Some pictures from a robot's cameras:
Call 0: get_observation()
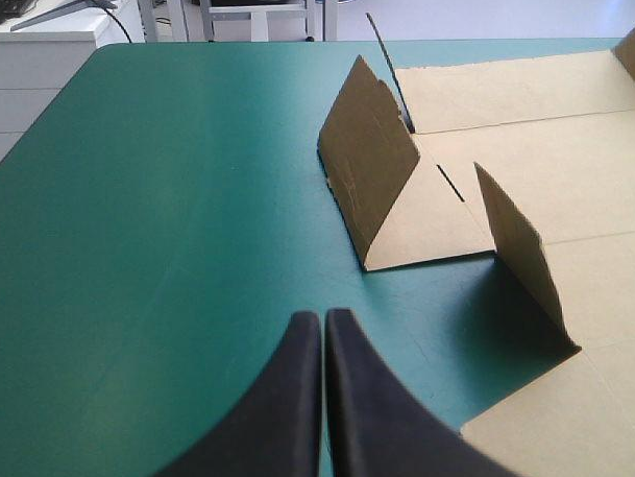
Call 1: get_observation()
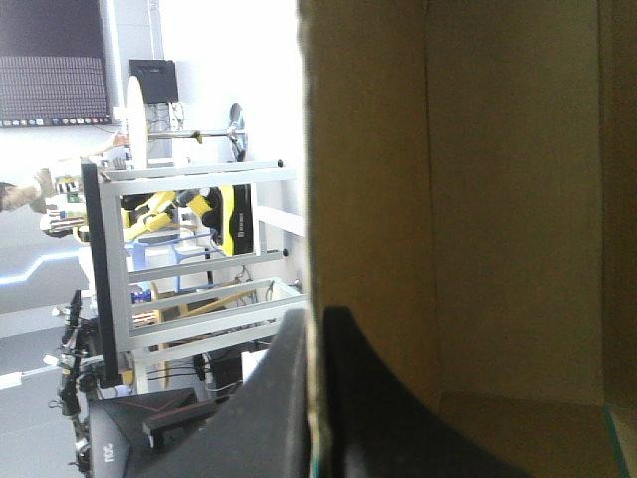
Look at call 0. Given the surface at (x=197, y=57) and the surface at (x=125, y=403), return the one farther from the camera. The surface at (x=197, y=57).
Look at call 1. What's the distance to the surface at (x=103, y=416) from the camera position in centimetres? Approximately 181.1 cm.
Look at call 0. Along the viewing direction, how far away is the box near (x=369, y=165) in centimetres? Approximately 40.1 cm.
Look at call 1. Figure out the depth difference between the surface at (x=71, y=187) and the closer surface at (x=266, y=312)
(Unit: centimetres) Approximately 74.1 cm.
